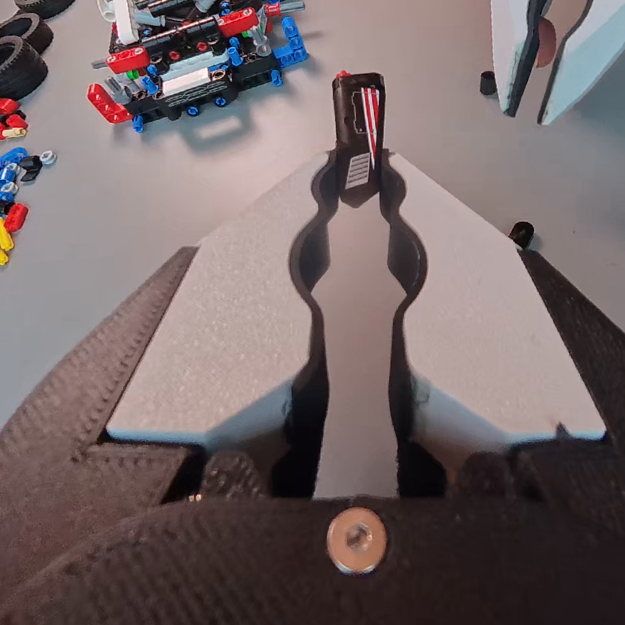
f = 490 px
In camera coordinates, the point at (583,329) has a depth of 7.8 cm.
From the look of it, the point at (175,497) is 6.7 cm from the camera.
Looking through the camera, the point at (22,434) is about 7.2 cm away.
